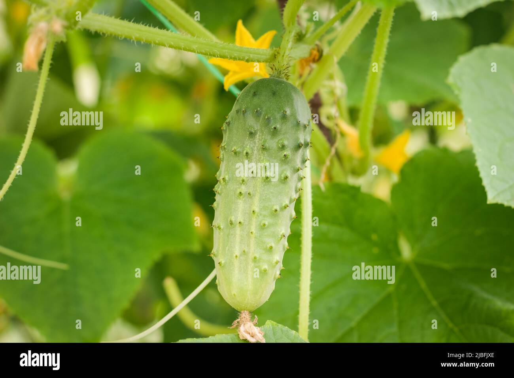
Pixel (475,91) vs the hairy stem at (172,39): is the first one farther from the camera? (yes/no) yes
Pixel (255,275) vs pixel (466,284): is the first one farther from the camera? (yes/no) no
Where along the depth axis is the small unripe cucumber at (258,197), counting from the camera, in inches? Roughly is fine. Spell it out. thirteen inches
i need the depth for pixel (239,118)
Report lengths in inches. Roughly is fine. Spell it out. thirteen inches
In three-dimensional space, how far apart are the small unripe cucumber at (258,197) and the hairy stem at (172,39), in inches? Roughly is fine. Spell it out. three inches
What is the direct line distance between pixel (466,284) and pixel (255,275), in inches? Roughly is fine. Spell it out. seven inches
